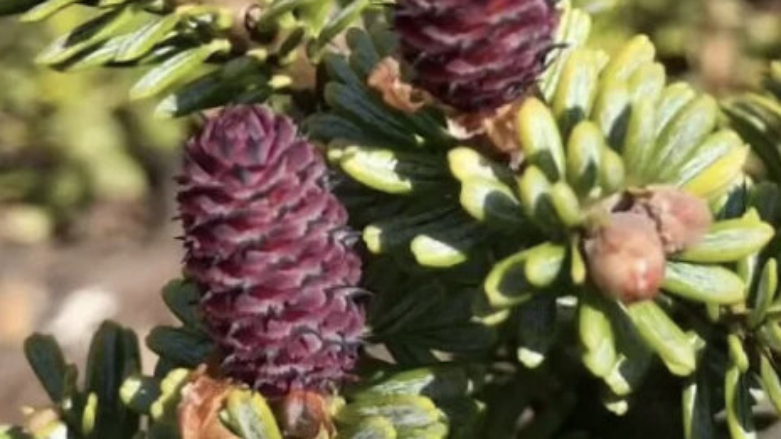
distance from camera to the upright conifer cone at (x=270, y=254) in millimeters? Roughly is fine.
about 188 mm

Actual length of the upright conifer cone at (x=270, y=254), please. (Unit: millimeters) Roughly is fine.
about 33 mm

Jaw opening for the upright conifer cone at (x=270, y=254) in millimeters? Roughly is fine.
about 19 mm

